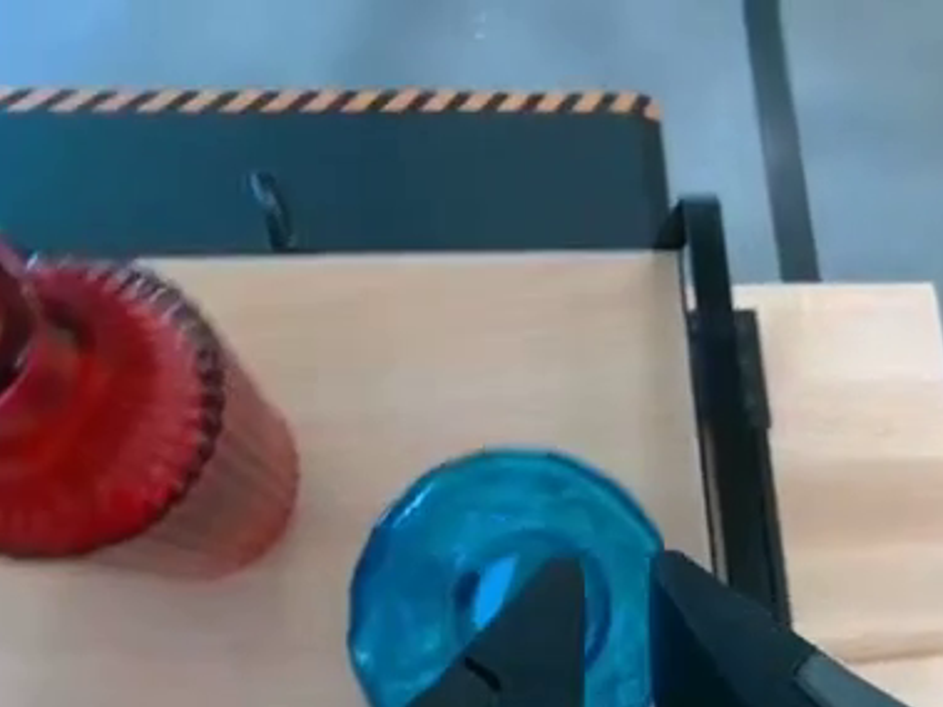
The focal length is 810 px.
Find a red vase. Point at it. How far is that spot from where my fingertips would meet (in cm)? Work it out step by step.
Where the fingertips would meet: at (619, 585), depth ~ 10.9 cm
Red vase: at (85, 434), depth ~ 13.0 cm
Forward = object depth - fingertip depth = 13.0 - 10.9 = 2.1 cm
Right of the fingertips ~ -8.4 cm
Down from the fingertips ~ -2.1 cm
Total distance = sqrt(forward**2 + right**2 + down**2) = sqrt(2.1**2 + (-8.4)**2 + (-2.1)**2) = 8.9 cm
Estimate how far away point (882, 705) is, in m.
0.065
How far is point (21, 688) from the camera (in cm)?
21.4
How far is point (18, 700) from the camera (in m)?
0.214
